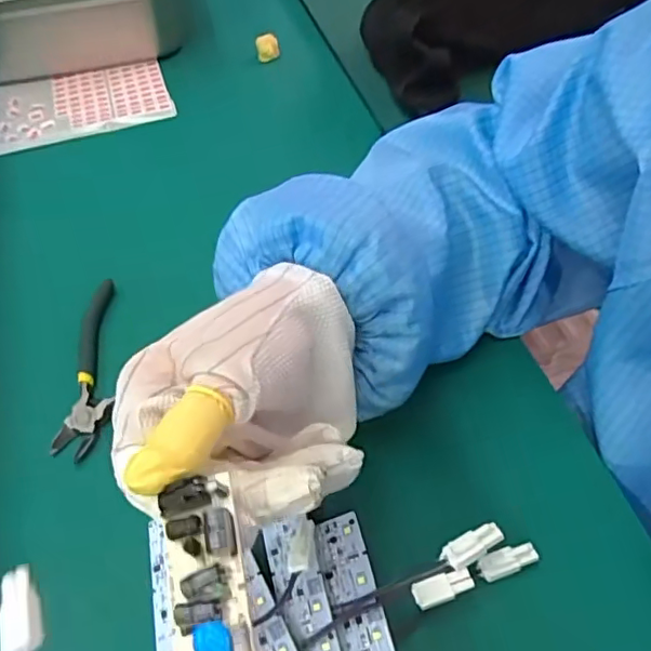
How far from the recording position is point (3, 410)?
19.36 inches

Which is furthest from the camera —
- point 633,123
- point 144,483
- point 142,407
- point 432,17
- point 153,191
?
point 153,191

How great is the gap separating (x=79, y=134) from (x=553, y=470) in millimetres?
448

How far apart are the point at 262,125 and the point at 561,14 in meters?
0.255

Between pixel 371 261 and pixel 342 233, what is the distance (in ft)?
0.052

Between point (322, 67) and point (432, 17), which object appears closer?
point (432, 17)

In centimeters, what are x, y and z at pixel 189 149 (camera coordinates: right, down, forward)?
(-12.0, -15.1, 54.3)

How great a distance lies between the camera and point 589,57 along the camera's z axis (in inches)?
12.38

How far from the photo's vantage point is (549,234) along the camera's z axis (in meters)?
0.341

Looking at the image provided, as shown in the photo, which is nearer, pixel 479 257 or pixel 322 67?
pixel 479 257

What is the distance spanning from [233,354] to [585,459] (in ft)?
0.752

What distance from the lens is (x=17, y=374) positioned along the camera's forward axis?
0.497m

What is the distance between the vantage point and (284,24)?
1.907 feet

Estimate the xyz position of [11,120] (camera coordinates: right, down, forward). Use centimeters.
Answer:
(-27.3, -17.6, 53.3)

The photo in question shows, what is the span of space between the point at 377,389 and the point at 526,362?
0.131m

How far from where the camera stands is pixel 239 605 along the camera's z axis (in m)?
0.162

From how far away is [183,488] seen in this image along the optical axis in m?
0.178

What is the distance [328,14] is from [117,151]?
1.322 feet

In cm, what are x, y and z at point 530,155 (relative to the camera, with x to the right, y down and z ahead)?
(10.4, -8.6, 32.8)

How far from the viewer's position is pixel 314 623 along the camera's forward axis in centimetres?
25.9

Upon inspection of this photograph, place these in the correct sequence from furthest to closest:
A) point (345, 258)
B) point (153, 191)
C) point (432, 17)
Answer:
point (153, 191) → point (432, 17) → point (345, 258)

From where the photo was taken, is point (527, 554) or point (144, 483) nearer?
point (144, 483)

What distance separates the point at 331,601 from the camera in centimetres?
26.9
